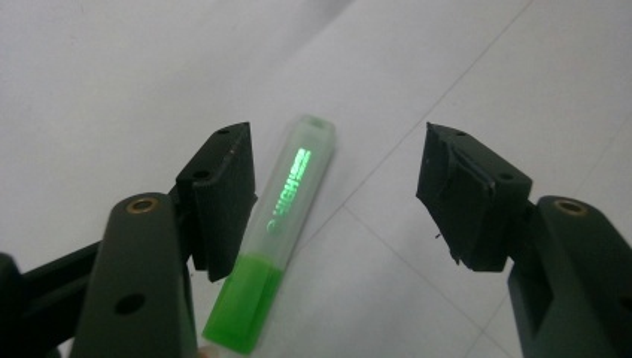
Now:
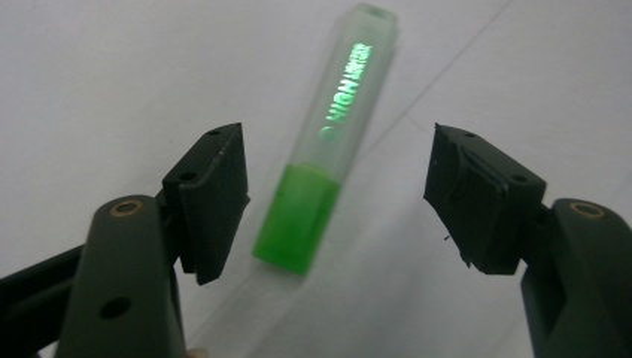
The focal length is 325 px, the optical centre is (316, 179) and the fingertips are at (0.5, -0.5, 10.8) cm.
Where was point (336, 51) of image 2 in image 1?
[283, 154]
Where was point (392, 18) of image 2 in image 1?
[330, 128]
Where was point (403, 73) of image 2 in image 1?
[341, 170]
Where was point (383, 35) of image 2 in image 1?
[322, 142]
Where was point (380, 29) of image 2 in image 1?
[320, 137]
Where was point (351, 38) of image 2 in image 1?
[295, 144]
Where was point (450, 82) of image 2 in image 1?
[381, 178]
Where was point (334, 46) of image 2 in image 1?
[282, 150]
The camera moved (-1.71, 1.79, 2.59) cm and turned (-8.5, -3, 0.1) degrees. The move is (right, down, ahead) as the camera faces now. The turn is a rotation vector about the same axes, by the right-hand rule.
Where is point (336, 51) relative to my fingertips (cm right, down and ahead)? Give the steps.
In image 1: (283, 154)
Lens distortion: small
With the camera's turn undone = (283, 154) rotated by (8.5, 3, -0.1) degrees = (300, 105)
Shift in y = 105 - 51 = 54 px
Pixels from centre = 105 - 179 = -74 px
Depth = (focal length * move down - pixels from centre * move ahead) / shift = (325 * 1.79 - (-74) * 2.59) / 54 = (581.75 - (-191.66)) / 54 = 773.41 / 54 = 14.3 cm
Right of the camera = (x - centre x) * depth / focal length = (336 - 316) * 14.3 / 325 = 0.9 cm
Down from the camera = (y - centre y) * depth / focal length = (51 - 179) * 14.3 / 325 = -5.6 cm
From the fingertips = (right, down, depth) - fingertips = (0.9, -5.6, 14.3) - (0.5, -0.5, 10.8) = (0.4, -5.1, 3.5) cm
Would the fingertips close on that exact spot? no
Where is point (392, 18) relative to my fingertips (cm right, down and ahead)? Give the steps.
In image 1: (330, 128)
Lens distortion: small
With the camera's turn undone = (330, 128) rotated by (8.5, 3, -0.1) degrees = (348, 77)
Shift in y = 77 - 18 = 59 px
Pixels from centre = 77 - 179 = -102 px
Depth = (focal length * move down - pixels from centre * move ahead) / shift = (325 * 1.79 - (-102) * 2.59) / 59 = (581.75 - (-264.18)) / 59 = 845.93 / 59 = 14.3 cm
Right of the camera = (x - centre x) * depth / focal length = (392 - 316) * 14.3 / 325 = 3.3 cm
Down from the camera = (y - centre y) * depth / focal length = (18 - 179) * 14.3 / 325 = -7.1 cm
From the fingertips = (right, down, depth) - fingertips = (3.3, -7.1, 14.3) - (0.5, -0.5, 10.8) = (2.8, -6.6, 3.5) cm
Would the fingertips close on that exact spot? no
